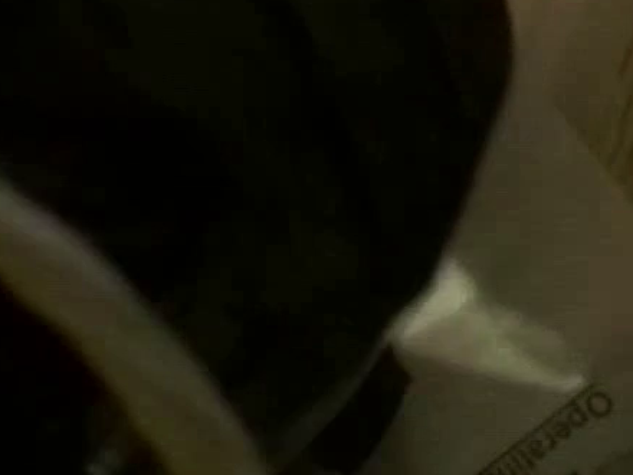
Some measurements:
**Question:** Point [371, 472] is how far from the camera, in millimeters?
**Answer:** 182 mm

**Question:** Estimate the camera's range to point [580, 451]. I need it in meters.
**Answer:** 0.166 m

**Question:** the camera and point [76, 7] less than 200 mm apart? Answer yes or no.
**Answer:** Yes

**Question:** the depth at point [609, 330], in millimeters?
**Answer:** 166 mm

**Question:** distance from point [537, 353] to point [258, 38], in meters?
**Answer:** 0.066 m

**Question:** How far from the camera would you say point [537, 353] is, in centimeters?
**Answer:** 17.1 cm

